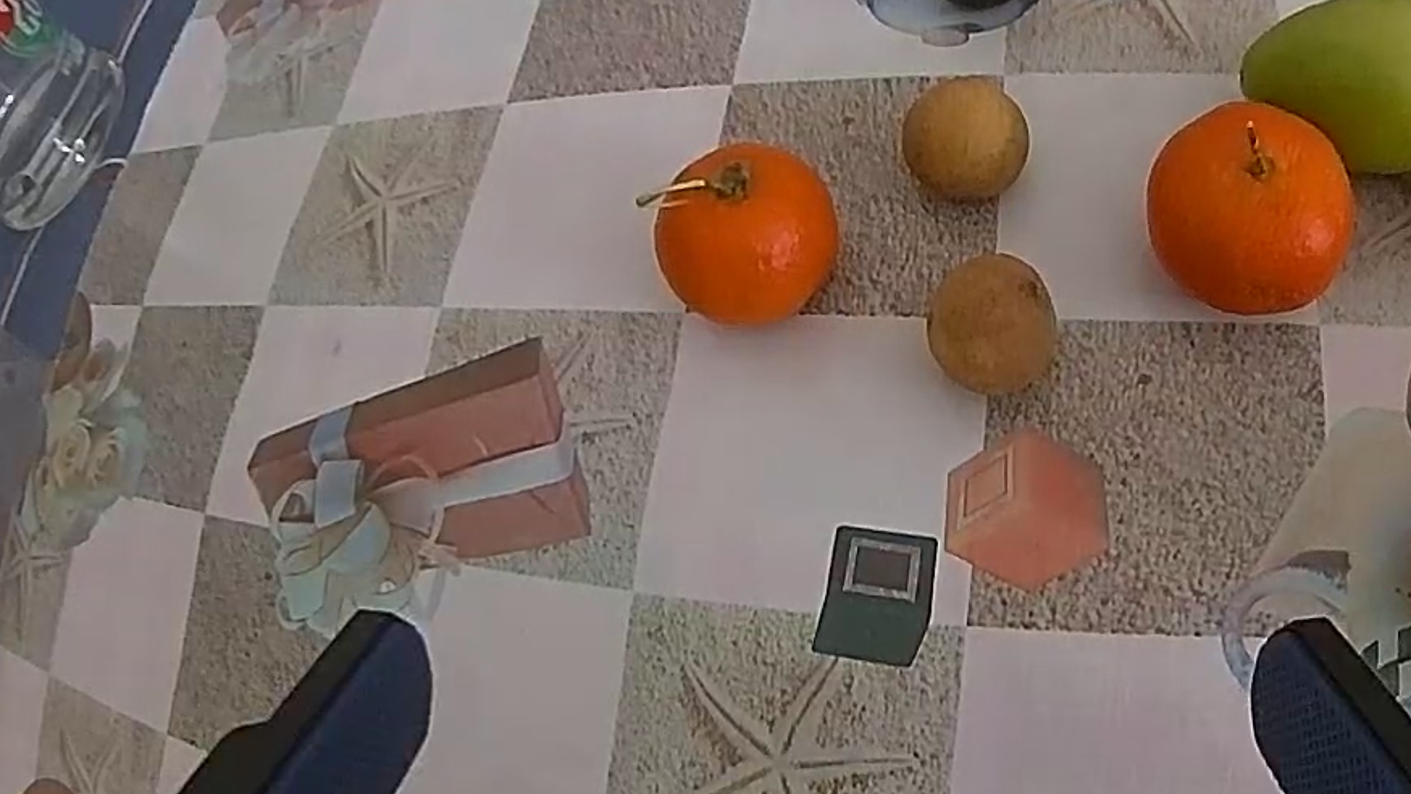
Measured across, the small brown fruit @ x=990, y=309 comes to 0.023m.
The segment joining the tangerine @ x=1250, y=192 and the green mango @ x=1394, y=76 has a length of 0.041m.
